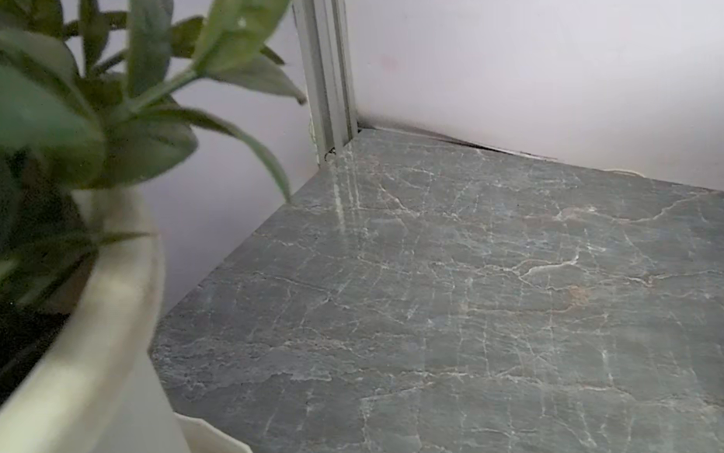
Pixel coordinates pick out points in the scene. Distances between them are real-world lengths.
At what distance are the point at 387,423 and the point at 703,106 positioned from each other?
1.077 ft

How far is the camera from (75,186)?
0.096 metres

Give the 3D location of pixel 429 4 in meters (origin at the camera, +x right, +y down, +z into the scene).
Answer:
(0.058, -0.162, 0.443)

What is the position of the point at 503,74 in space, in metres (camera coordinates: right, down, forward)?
(0.119, -0.115, 0.437)

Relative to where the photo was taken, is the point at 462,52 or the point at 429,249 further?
the point at 462,52

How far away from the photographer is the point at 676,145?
390mm

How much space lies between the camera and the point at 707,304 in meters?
0.273

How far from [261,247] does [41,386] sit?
0.930ft

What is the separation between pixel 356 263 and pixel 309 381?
9.5 cm

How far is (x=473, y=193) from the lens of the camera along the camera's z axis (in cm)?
39.6

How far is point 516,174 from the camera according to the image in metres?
0.414

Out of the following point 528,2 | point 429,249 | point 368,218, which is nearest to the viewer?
point 429,249

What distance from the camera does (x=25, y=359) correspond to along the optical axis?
10.3 centimetres

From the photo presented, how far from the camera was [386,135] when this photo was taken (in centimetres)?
48.6

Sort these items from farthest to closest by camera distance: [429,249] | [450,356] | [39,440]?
[429,249]
[450,356]
[39,440]

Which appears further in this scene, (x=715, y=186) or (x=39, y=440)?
(x=715, y=186)

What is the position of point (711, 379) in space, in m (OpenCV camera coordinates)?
(0.177, 0.071, 0.231)

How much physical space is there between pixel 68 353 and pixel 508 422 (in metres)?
0.192

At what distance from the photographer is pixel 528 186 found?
15.67 inches

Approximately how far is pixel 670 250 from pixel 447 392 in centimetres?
18.7

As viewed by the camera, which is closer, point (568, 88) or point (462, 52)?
point (568, 88)

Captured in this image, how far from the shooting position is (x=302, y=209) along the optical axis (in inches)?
15.67

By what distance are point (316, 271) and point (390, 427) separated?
0.408 ft
